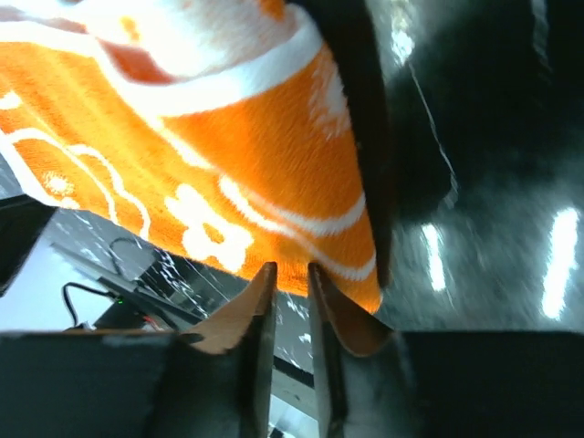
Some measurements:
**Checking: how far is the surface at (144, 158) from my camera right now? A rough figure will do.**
147 millimetres

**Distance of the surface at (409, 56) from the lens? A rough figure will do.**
77 millimetres

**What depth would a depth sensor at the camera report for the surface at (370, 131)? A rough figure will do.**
97 millimetres

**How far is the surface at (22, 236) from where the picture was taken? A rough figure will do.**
289 millimetres

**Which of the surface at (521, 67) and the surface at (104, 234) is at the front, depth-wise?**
the surface at (521, 67)

